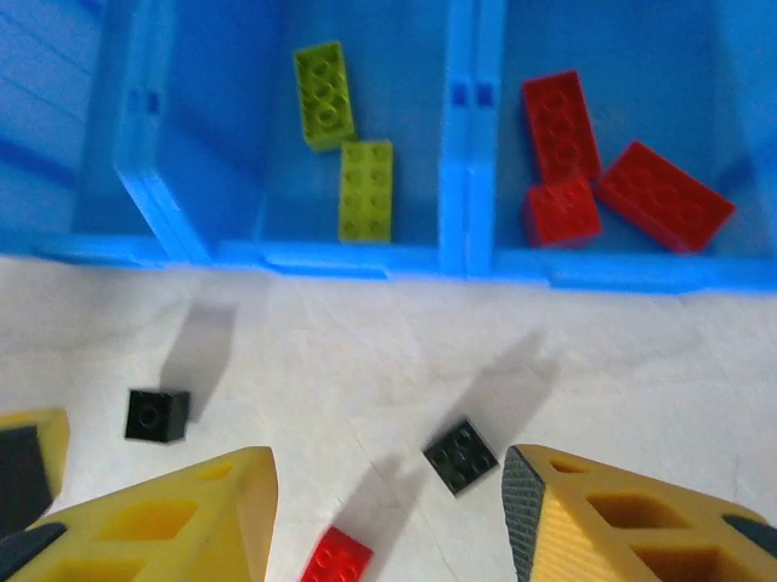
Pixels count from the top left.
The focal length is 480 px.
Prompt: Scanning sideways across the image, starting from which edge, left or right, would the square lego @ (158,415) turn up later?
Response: Right.

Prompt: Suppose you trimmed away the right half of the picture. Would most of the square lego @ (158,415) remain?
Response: Yes.

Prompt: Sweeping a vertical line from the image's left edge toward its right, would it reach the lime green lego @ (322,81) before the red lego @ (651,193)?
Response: Yes.

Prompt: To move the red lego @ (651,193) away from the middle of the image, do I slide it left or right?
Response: Right.

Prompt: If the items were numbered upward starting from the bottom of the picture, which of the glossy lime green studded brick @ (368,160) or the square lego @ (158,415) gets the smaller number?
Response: The square lego.

